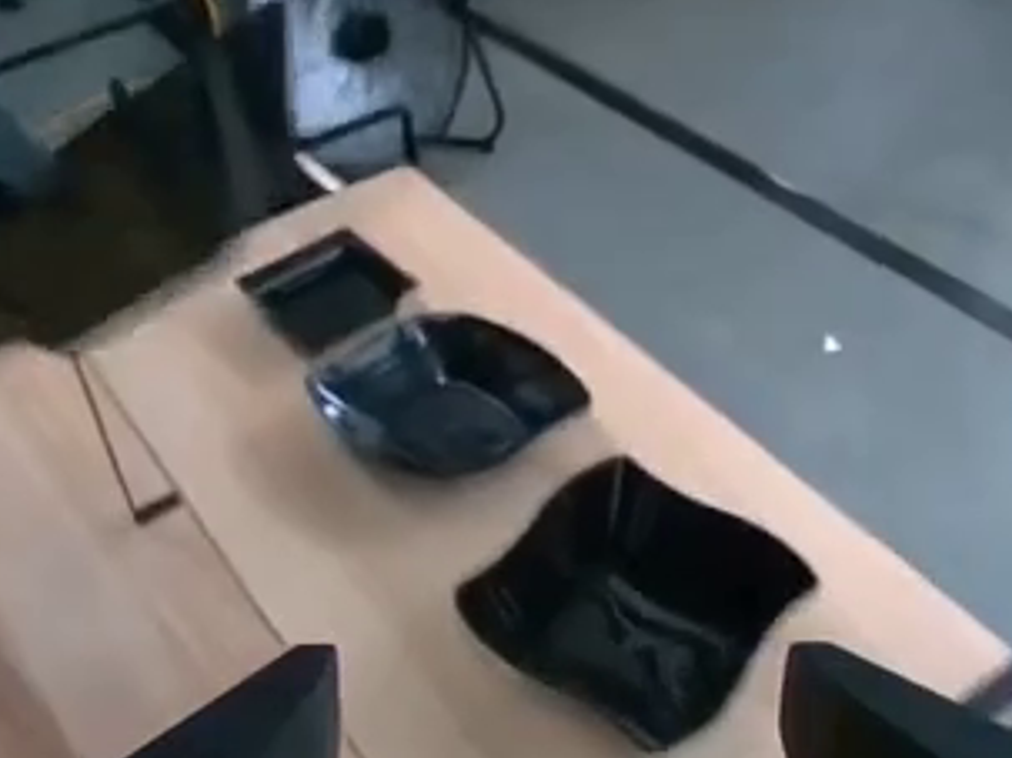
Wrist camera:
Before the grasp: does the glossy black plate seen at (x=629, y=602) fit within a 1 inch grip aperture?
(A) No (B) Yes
(A) No
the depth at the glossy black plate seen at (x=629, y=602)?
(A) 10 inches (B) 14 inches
(B) 14 inches
